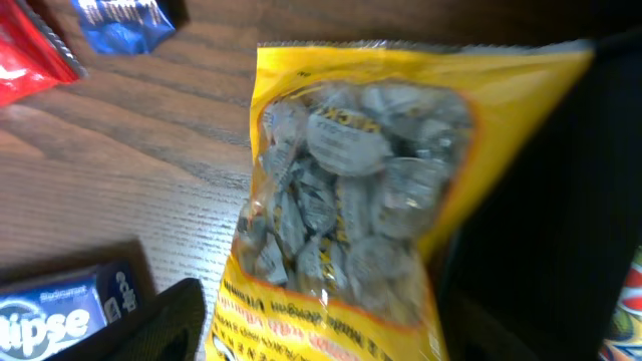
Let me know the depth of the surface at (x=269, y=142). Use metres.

0.110 m

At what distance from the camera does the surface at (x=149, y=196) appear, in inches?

5.9 in

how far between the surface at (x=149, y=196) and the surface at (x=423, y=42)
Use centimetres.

13.9 cm

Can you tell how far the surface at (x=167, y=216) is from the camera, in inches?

5.9 in

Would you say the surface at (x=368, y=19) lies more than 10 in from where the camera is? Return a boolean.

false

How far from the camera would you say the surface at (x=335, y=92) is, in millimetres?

100 mm

